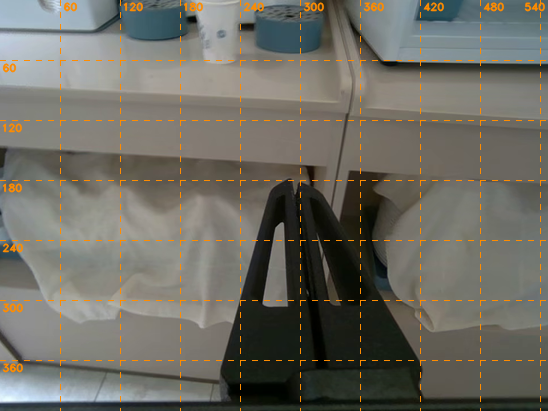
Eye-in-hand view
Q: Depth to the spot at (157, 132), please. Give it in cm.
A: 53.5 cm.
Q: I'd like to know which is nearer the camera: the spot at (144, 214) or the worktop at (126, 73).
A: The worktop at (126, 73).
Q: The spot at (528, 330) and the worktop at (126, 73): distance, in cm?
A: 93.8 cm.
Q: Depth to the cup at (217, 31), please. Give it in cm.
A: 54.7 cm.
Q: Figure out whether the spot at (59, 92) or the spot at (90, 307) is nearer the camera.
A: The spot at (59, 92).
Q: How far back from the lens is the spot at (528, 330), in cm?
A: 81.4 cm.
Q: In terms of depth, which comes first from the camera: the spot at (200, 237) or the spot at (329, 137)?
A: The spot at (329, 137).
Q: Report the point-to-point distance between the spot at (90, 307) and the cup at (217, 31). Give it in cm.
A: 65.5 cm.
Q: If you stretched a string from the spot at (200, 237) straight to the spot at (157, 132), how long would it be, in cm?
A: 29.9 cm.
